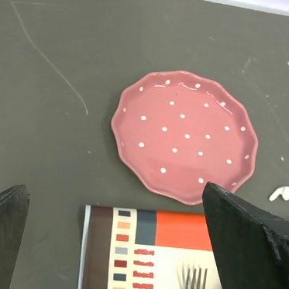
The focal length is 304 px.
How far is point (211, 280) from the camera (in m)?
0.341
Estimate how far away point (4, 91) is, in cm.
41.4
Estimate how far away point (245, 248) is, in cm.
10.1
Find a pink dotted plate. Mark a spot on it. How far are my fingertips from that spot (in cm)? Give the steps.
Where the fingertips would meet: pixel (114, 192), depth ≈ 14.9 cm
Pink dotted plate: pixel (186, 133), depth ≈ 41.3 cm
Forward = object depth - fingertip depth = 41.3 - 14.9 = 26.4 cm
Right of the fingertips ≈ 10.0 cm
Down from the fingertips ≈ -4.6 cm
Total distance = sqrt(forward^2 + right^2 + down^2) = sqrt(26.4^2 + 10.0^2 + (-4.6)^2) = 28.6 cm
